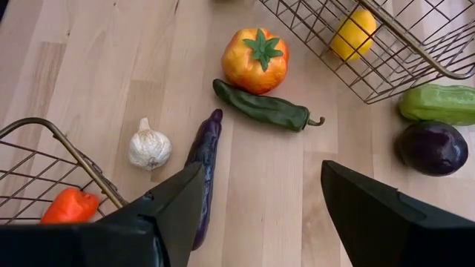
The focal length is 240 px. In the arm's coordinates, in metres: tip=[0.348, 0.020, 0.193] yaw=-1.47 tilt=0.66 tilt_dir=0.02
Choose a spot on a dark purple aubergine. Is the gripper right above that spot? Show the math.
Dark purple aubergine: pixel (433, 147)
Going straight down, the gripper lands at: (236, 196)
Gap right in the picture ≈ 0.229 m
Gap up in the picture ≈ 0.054 m
Picture right, in the arm's axes = (cos(yaw), sin(yaw)) = (cos(-1.47), sin(-1.47)) = (0.101, -0.995)
Picture up, in the arm's axes = (-sin(yaw), cos(yaw)) = (0.995, 0.101)
Move = gap right × picture right + gap up × picture up = 0.229 × (0.101, -0.995) + 0.054 × (0.995, 0.101) = (0.077, -0.222) m
Goal = tip + move = (0.348, 0.020) + (0.077, -0.222) = (0.425, -0.202) m
Length of the move = √(0.077² + (-0.222)²) = 0.235 m
Lined up (within 0.02 m)? 0.235 ≥ 0.02, so no
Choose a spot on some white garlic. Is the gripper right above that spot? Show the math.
White garlic: pixel (151, 144)
Going straight down, the gripper lands at: (236, 196)
Gap right in the picture ≈ -0.095 m
Gap up in the picture ≈ 0.051 m
Picture right, in the arm's axes = (cos(yaw), sin(yaw)) = (cos(-1.47), sin(-1.47)) = (0.101, -0.995)
Picture up, in the arm's axes = (-sin(yaw), cos(yaw)) = (0.995, 0.101)
Move = gap right × picture right + gap up × picture up = -0.095 × (0.101, -0.995) + 0.051 × (0.995, 0.101) = (0.041, 0.100) m
Goal = tip + move = (0.348, 0.020) + (0.041, 0.100) = (0.389, 0.120) m
Length of the move = √(0.041² + 0.100²) = 0.108 m
Lined up (within 0.02 m)? 0.108 ≥ 0.02, so no
